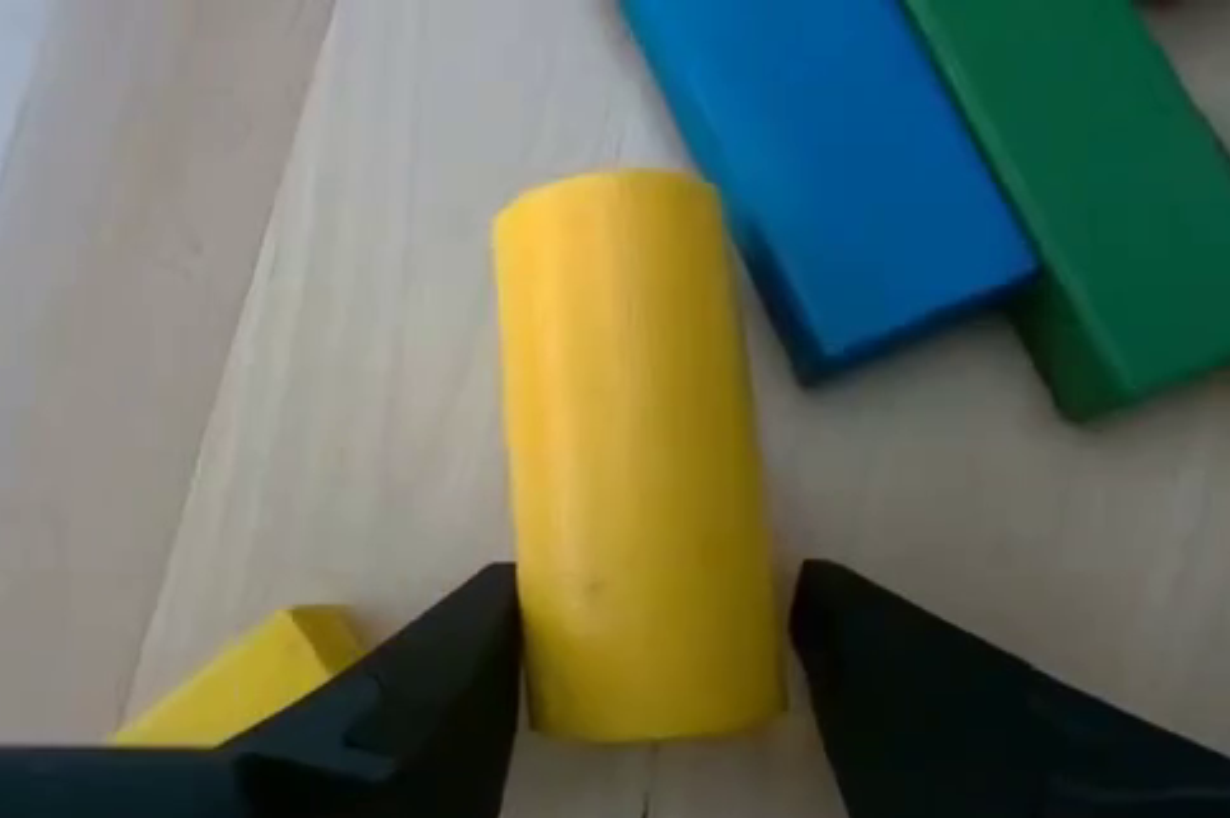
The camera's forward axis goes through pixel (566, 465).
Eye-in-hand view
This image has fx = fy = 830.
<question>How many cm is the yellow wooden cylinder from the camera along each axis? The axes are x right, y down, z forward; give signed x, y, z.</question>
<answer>(0.7, 0.0, 8.3)</answer>
